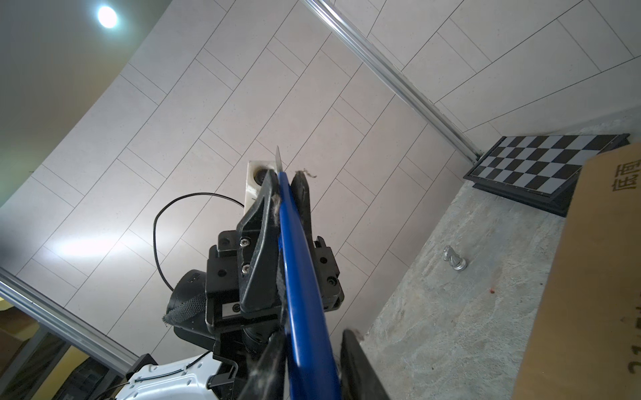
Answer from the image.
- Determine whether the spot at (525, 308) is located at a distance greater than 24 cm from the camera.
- Yes.
